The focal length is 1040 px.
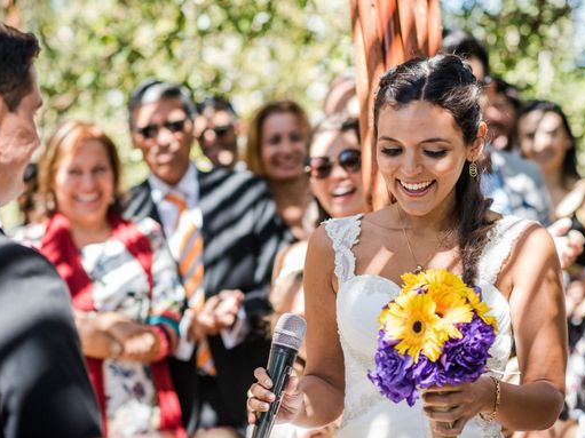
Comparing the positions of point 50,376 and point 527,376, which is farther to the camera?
point 527,376

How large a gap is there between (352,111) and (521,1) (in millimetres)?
4482

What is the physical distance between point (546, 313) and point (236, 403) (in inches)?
109

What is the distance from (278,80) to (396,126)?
900cm

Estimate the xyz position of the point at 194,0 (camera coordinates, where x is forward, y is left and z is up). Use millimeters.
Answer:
(6875, 649, 1442)

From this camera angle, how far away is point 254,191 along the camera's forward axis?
5.82 metres

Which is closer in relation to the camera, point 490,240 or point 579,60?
point 490,240

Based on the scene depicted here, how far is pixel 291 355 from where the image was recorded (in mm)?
2702

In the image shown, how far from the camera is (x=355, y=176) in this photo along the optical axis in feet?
15.1

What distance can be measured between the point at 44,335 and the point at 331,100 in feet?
12.8

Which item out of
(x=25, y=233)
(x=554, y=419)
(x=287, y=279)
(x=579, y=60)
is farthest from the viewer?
(x=579, y=60)

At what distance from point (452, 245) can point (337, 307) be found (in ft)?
1.28

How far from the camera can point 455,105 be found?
2989 millimetres

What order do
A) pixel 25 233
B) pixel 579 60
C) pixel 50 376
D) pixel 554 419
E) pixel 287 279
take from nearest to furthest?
pixel 50 376 < pixel 554 419 < pixel 287 279 < pixel 25 233 < pixel 579 60

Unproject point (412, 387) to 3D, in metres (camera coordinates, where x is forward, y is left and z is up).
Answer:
(2.51, -0.29, -0.41)

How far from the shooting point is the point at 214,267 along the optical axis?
5598mm

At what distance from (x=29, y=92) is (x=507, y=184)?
11.2 feet

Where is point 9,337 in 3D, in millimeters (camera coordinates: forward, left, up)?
(2037, 555, -234)

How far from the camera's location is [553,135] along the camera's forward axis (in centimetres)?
689

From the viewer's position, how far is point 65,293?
216 cm

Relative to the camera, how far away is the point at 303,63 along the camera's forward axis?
11.4m

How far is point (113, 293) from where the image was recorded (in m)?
5.19
